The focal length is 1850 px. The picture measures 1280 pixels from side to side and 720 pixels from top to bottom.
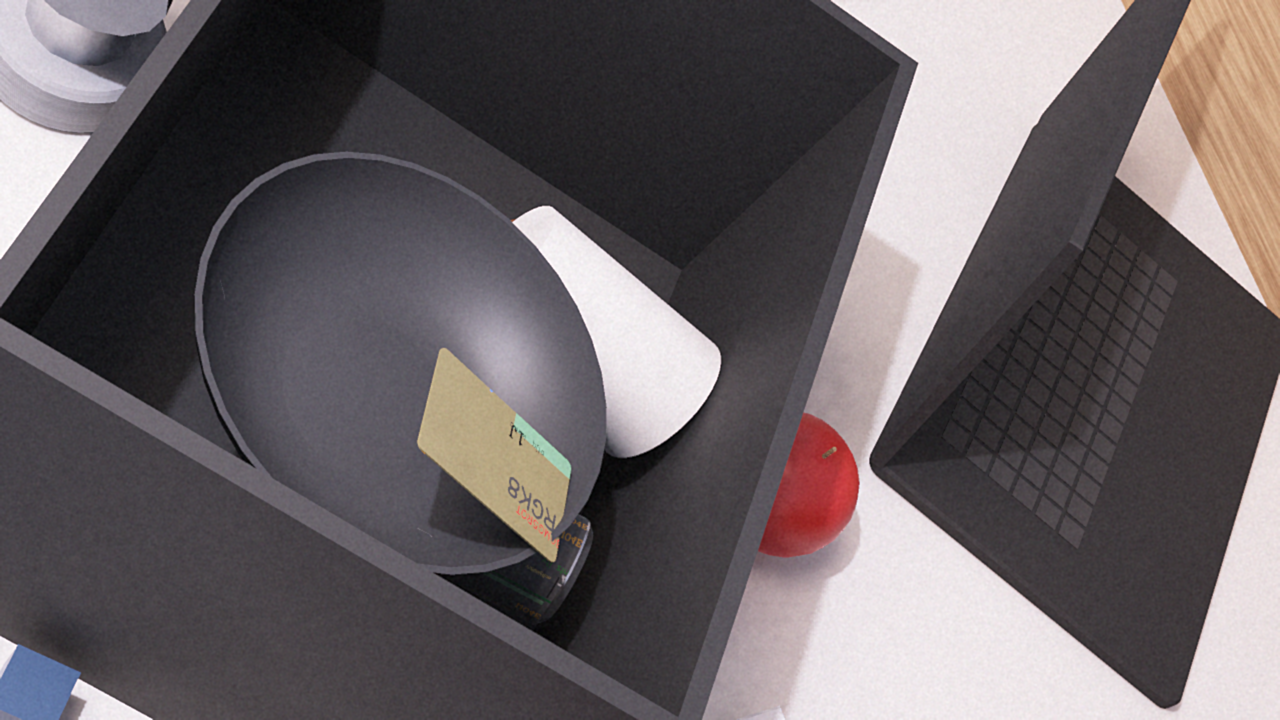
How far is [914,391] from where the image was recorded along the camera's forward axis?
1.083 m

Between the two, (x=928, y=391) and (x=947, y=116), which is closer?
(x=928, y=391)

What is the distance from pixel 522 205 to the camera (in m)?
1.044

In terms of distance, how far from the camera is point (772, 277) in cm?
90.4

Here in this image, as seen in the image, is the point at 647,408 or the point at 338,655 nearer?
the point at 338,655

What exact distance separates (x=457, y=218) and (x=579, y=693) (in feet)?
0.813

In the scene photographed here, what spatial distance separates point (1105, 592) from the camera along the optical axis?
112.3 cm

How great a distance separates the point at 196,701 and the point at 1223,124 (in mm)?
914

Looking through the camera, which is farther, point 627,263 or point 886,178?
point 886,178

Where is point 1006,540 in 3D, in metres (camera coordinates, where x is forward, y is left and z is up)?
(1.102, -0.219, -0.108)

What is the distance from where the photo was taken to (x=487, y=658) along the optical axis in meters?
0.675

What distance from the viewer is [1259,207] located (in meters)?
1.352

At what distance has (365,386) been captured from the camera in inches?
31.26

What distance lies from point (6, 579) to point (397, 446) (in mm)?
167

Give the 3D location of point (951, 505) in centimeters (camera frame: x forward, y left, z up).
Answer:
(109.2, -18.4, -8.6)

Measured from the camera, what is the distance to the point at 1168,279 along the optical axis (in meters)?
1.290

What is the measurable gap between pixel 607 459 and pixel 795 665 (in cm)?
15.2
